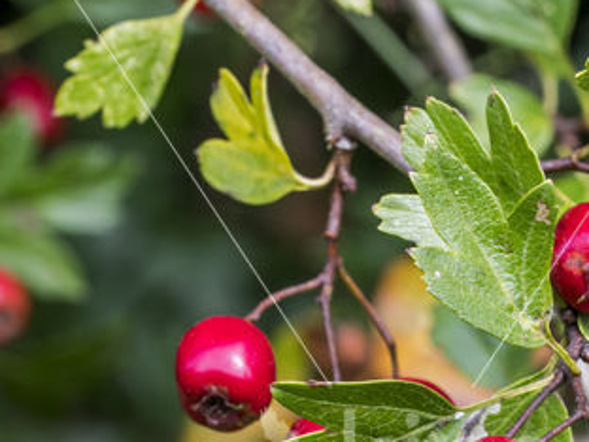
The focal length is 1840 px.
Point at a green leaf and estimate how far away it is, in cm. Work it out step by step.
Position in the image: (480, 223)
Edge pixels: (444, 104), (510, 342)
Span in pixels = √((510 − 444)² + (342 − 104)²) = 247 px
True span ≈ 2.3 cm
Depth = focal length × true span / span in pixels = 1840 × 2.3 / 247 = 17.1 cm
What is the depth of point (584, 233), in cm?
17.4
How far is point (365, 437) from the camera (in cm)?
17.5
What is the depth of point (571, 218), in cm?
17.8
